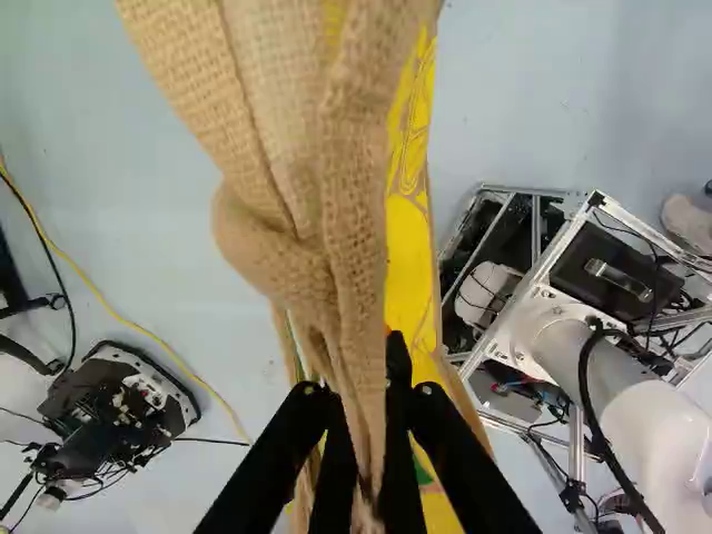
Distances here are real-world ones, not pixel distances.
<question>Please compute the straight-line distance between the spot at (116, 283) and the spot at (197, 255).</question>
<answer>about 372 mm</answer>
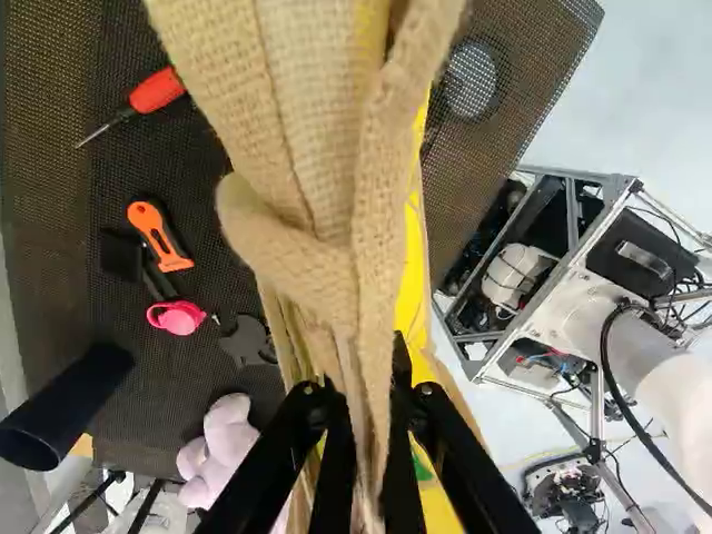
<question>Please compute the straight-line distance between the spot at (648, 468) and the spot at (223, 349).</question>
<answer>about 3224 mm</answer>
